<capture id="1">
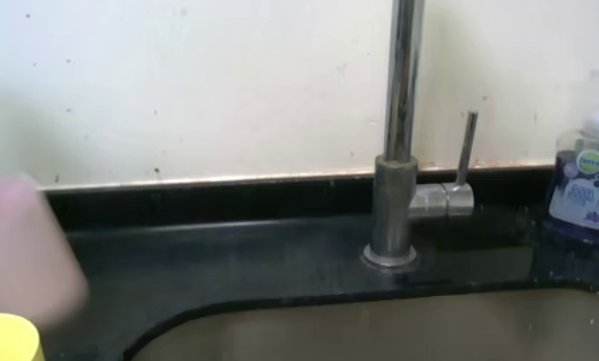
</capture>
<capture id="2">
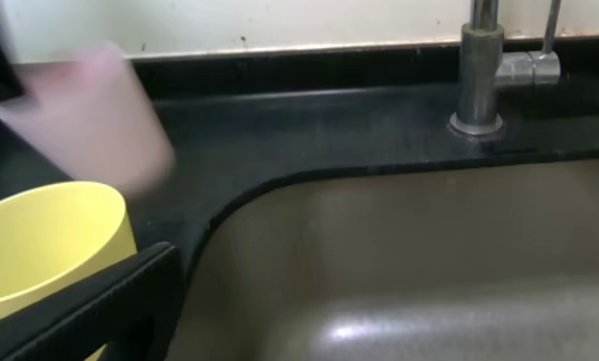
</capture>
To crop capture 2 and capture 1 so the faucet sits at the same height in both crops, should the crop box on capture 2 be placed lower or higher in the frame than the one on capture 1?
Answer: Higher
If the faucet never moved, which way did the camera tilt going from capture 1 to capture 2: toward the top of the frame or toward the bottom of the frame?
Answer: Toward the bottom of the frame
